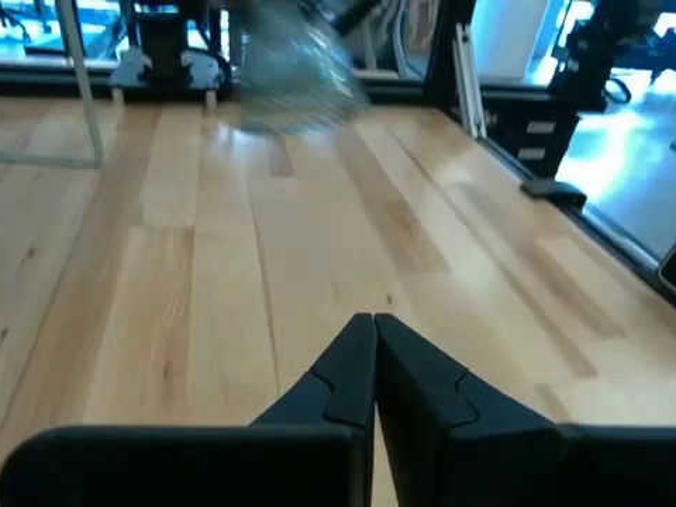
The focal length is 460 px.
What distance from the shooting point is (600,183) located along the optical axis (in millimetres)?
2462

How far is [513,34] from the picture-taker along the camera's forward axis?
3.62 m

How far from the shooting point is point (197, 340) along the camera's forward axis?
0.813 feet

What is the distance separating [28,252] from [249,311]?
15.8cm

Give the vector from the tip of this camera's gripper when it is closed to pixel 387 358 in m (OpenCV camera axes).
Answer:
(0.000, 0.000, -0.024)

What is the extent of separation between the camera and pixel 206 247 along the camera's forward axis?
1.052 ft

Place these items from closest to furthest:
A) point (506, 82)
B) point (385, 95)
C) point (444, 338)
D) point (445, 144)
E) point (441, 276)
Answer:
point (444, 338) → point (441, 276) → point (445, 144) → point (385, 95) → point (506, 82)

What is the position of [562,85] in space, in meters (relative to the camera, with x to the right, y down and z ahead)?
(0.344, -0.258, 0.699)

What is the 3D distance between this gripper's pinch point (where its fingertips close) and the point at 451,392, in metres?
0.04

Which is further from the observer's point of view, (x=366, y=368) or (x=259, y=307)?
(x=259, y=307)

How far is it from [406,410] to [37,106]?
59.5 centimetres

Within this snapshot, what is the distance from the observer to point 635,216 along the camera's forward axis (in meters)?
2.17

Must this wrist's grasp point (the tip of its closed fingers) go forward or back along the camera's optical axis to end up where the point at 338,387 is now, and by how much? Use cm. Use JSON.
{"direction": "back", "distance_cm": 4.1}

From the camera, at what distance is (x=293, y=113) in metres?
0.21

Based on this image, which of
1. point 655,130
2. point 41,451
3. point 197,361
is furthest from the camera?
point 655,130

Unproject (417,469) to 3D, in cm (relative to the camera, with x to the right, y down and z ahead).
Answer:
(1.2, 3.4, 7.1)

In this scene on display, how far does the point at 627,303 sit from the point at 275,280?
240 mm

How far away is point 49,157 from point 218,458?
0.46 metres

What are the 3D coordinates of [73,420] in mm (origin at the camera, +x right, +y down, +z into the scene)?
(-119, 75, 201)

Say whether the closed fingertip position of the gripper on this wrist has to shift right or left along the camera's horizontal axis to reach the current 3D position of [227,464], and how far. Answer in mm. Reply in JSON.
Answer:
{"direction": "left", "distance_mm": 18}

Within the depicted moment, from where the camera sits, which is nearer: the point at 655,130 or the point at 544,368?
the point at 544,368

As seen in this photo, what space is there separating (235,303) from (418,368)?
214 mm

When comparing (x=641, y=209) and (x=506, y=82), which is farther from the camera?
(x=641, y=209)

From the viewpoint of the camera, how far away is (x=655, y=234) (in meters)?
2.04

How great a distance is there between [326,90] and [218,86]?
411 millimetres

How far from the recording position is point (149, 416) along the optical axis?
0.679 ft

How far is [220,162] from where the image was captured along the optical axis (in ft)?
1.44
